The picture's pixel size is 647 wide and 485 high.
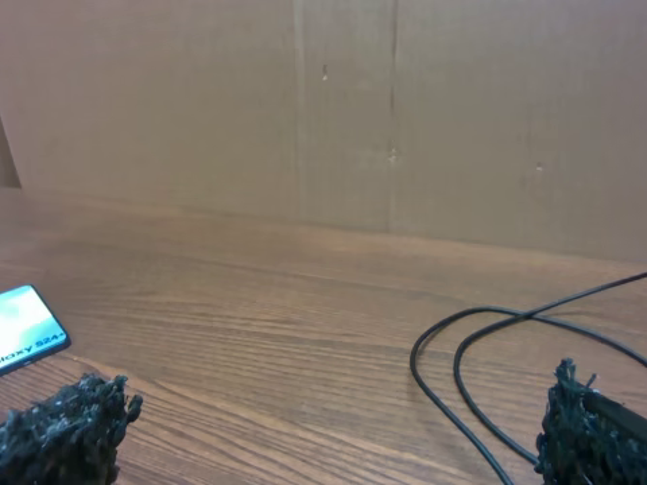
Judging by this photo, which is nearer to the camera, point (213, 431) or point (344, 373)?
point (213, 431)

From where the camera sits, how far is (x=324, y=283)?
1.730ft

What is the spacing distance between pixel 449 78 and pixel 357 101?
12.7 centimetres

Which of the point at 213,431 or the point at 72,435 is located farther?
the point at 213,431

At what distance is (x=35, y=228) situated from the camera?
0.737 metres

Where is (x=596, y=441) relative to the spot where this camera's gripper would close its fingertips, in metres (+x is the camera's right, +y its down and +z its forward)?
(0.046, 0.001, -0.019)

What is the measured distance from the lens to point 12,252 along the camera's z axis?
65.3 centimetres

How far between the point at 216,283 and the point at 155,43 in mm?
417

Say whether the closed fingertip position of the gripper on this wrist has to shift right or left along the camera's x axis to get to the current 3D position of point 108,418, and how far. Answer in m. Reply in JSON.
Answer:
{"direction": "left", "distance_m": 0.046}

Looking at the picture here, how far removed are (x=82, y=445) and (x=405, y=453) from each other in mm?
269

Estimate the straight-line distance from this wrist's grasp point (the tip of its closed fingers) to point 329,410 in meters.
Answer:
0.268

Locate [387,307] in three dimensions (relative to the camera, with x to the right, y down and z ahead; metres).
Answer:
(0.070, 0.071, 0.474)

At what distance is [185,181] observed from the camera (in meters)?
0.779

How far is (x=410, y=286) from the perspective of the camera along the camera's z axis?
0.511 metres

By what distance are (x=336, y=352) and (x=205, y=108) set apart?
1.570ft

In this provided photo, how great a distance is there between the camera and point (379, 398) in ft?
1.161

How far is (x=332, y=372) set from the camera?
38.4 cm

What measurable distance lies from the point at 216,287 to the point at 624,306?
456mm

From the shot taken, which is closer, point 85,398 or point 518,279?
point 85,398

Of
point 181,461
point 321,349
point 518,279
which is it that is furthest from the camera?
point 518,279

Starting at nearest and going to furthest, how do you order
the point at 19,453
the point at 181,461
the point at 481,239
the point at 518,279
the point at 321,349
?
the point at 19,453
the point at 181,461
the point at 321,349
the point at 518,279
the point at 481,239

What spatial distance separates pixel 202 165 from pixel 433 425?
57.8cm

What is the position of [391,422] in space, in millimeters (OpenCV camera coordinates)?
(52, 136, 330)

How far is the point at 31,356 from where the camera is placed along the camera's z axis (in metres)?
0.414

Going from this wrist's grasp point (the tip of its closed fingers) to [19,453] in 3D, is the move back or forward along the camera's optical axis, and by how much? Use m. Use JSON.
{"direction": "back", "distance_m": 0.029}

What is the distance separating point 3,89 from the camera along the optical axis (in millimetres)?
866

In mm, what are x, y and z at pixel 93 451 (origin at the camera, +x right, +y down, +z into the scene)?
(-44, 40, 85)
